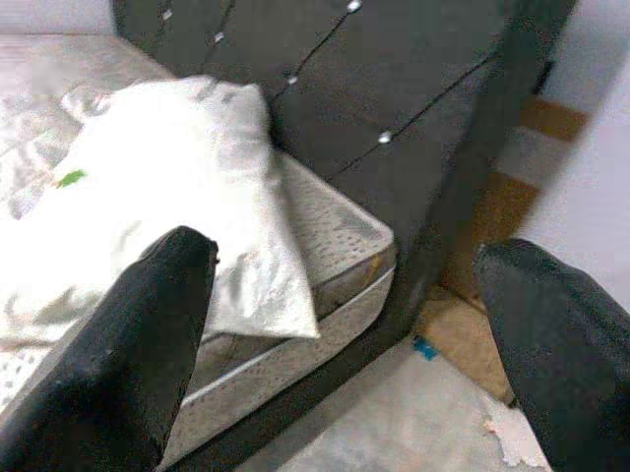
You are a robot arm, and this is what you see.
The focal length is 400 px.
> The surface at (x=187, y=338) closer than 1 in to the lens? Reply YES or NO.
NO
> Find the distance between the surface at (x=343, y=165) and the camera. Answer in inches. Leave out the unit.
32.1
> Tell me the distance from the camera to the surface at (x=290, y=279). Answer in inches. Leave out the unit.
18.9
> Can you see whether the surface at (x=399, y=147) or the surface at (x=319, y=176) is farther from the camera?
surface at (x=319, y=176)
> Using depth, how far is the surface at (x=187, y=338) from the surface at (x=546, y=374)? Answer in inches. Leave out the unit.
2.8
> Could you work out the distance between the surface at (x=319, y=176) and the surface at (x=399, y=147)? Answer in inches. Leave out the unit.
8.9
